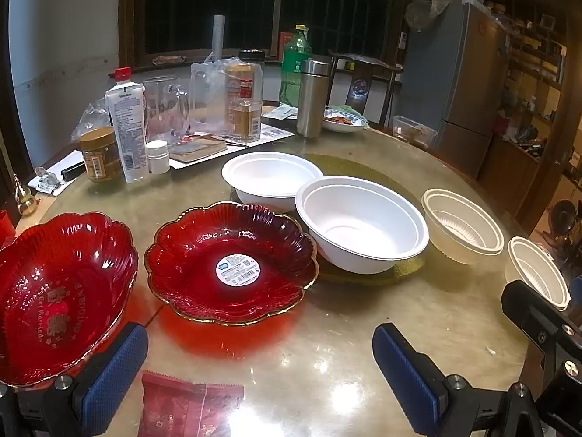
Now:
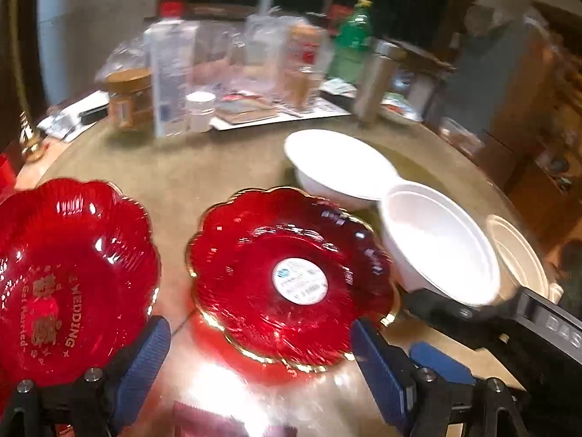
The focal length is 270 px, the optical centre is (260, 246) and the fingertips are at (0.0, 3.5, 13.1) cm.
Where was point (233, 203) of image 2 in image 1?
[179, 221]
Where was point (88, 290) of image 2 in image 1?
[90, 292]
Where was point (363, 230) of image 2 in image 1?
[287, 223]
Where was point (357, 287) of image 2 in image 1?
[284, 267]
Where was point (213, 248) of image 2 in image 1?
[165, 256]
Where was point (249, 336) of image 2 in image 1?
[198, 312]
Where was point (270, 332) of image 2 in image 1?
[215, 309]
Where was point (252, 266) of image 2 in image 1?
[198, 264]
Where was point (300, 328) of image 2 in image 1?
[238, 303]
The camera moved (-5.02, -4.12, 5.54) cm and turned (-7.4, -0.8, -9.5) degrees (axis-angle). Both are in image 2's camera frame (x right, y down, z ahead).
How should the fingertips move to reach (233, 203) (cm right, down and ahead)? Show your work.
Match in image 1: (179, 221)
Lens distortion: too large to triangulate
Depth ~ 21.5 cm
Right of the camera = (x - centre x) * depth / focal length = (233 - 260) * 21.5 / 270 = -2.1 cm
Down from the camera = (y - centre y) * depth / focal length = (203 - 246) * 21.5 / 270 = -3.4 cm
From the fingertips = (right, down, depth) - fingertips = (-2.1, -3.4, 21.5) - (0.0, 3.5, 13.1) = (-2.1, -6.9, 8.4) cm
Between the fingers? no
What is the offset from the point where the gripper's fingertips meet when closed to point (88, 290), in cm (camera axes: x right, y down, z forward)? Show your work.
Match in image 1: (90, 292)
Lens distortion: large, but it mostly cancels out here
With the camera's turn undone = (90, 292) rotated by (7.4, 0.8, 9.5) degrees = (94, 229)
Shift in y = 229 - 290 = -61 px
Pixels from centre = 229 - 246 = -17 px
Depth = (focal length * move down - pixels from centre * move ahead) / shift = (270 * (-4.12) - (-17) * 5.54) / (-61) = (-1112.4 - (-94.18)) / (-61) = -1018.22 / (-61) = 16.7 cm
Right of the camera ~ -12.5 cm
Down from the camera ~ 3.2 cm
From the fingertips = (right, down, depth) - fingertips = (-12.5, 3.2, 16.7) - (0.0, 3.5, 13.1) = (-12.5, -0.3, 3.6) cm
Between the fingers? no
